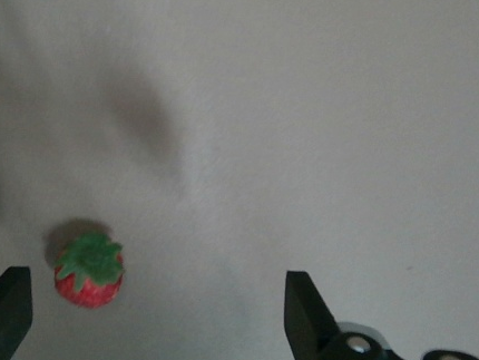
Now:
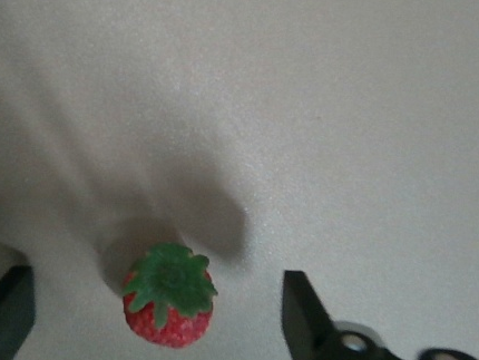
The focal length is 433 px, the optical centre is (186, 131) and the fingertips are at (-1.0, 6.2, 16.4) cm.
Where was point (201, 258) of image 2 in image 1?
[116, 245]
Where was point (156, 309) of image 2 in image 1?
[76, 278]
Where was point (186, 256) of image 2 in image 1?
[104, 243]
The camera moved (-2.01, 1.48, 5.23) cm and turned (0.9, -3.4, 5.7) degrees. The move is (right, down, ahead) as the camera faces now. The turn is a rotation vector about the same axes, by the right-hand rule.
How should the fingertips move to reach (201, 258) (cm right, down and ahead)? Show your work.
In image 1: (116, 245)
Lens distortion: small
Without the rotation = (116, 245) rotated by (-0.9, 3.4, -5.7) degrees = (154, 257)
Parallax in x = 154 - 201 = -47 px
Pixels from centre = 154 - 186 = -32 px
Depth = (focal length · move right - pixels from centre · move ahead) / parallax = (433 · (-2.01) - (-32) · 5.23) / (-47) = (-870.33 - (-167.36)) / (-47) = -702.97 / (-47) = 15.0 cm
Right of the camera = (x - centre x) · depth / focal length = (201 - 186) · 15.0 / 433 = 0.5 cm
Down from the camera = (y - centre y) · depth / focal length = (258 - 131) · 15.0 / 433 = 4.4 cm
From the fingertips = (right, down, depth) - fingertips = (0.5, 4.4, 15.0) - (-1.0, 6.2, 16.4) = (1.5, -1.8, -1.4) cm
Between the fingers? no
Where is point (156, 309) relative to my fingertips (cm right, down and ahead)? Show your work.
In image 1: (76, 278)
Lens distortion: small
Without the rotation = (76, 278) rotated by (-0.9, 3.4, -5.7) degrees = (118, 293)
Parallax in x = 118 - 156 = -38 px
Pixels from centre = 118 - 186 = -68 px
Depth = (focal length · move right - pixels from centre · move ahead) / parallax = (433 · (-2.01) - (-68) · 5.23) / (-38) = (-870.33 - (-355.64)) / (-38) = -514.69 / (-38) = 13.5 cm
Right of the camera = (x - centre x) · depth / focal length = (156 - 186) · 13.5 / 433 = -0.9 cm
Down from the camera = (y - centre y) · depth / focal length = (309 - 131) · 13.5 / 433 = 5.5 cm
From the fingertips = (right, down, depth) - fingertips = (-0.9, 5.5, 13.5) - (-1.0, 6.2, 16.4) = (0.1, -0.7, -2.9) cm
Between the fingers? maybe
